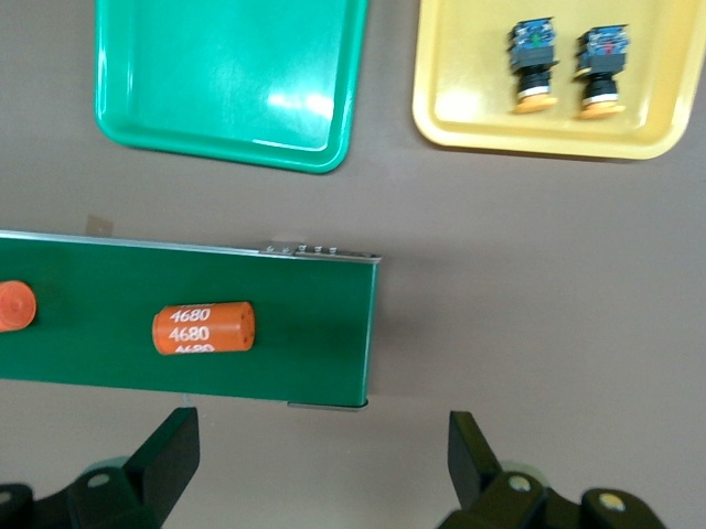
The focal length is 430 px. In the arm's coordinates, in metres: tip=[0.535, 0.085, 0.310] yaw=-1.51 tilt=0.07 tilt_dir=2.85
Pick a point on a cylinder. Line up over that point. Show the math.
Cylinder: pixel (214, 327)
Spot straight below the gripper: (348, 281)
Gap right in the image ~ -0.118 m
Gap up in the image ~ -0.033 m
Image right, in the arm's axes = (cos(yaw), sin(yaw)) = (cos(-1.51), sin(-1.51)) = (0.061, -0.998)
Image up, in the arm's axes = (-sin(yaw), cos(yaw)) = (0.998, 0.061)
Move = gap right * image right + gap up * image up = -0.118 * (0.061, -0.998) + (-0.033) * (0.998, 0.061) = (-0.040, 0.116) m
Target = tip + move = (0.535, 0.085) + (-0.040, 0.116) = (0.495, 0.201) m
Length of the move = sqrt((-0.040)**2 + 0.116**2) = 0.123 m
Lined up before the move (within 0.02 m)? 0.123 >= 0.02, so no
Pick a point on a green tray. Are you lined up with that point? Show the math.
Green tray: pixel (102, 289)
Spot straight below the gripper: (348, 281)
Gap right in the image ~ -0.239 m
Gap up in the image ~ -0.006 m
Image right, in the arm's axes = (cos(yaw), sin(yaw)) = (cos(-1.51), sin(-1.51)) = (0.061, -0.998)
Image up, in the arm's axes = (-sin(yaw), cos(yaw)) = (0.998, 0.061)
Move = gap right * image right + gap up * image up = -0.239 * (0.061, -0.998) + (-0.006) * (0.998, 0.061) = (-0.021, 0.238) m
Target = tip + move = (0.535, 0.085) + (-0.021, 0.238) = (0.514, 0.323) m
Length of the move = sqrt((-0.021)**2 + 0.238**2) = 0.239 m
Lined up (within 0.02 m)? 0.239 >= 0.02, so no
